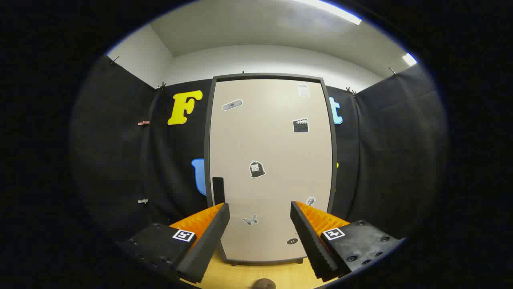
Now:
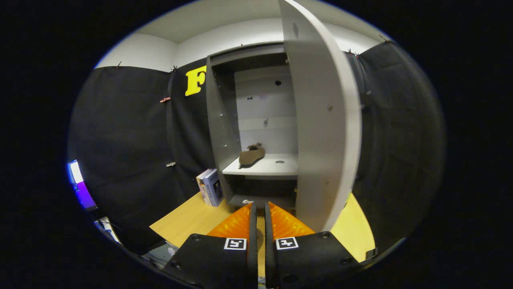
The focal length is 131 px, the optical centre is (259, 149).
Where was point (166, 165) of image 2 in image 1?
[138, 201]
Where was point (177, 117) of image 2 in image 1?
[154, 147]
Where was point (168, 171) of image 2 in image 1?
[138, 209]
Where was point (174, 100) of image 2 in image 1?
[153, 126]
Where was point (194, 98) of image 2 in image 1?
[177, 130]
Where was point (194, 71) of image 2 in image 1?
[183, 95]
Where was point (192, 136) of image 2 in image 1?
[169, 174]
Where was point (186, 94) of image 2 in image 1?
[168, 122]
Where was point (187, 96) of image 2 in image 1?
[169, 124]
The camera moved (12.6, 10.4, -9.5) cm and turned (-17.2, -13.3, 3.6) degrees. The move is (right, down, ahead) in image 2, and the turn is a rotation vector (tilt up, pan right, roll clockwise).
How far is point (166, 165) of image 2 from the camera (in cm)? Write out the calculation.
Same point in image 1: (138, 201)
Lens distortion: too large to triangulate
Depth ≈ 93.7 cm
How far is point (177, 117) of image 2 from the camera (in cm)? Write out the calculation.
Same point in image 1: (154, 147)
Lens distortion: too large to triangulate
Depth ≈ 93.7 cm
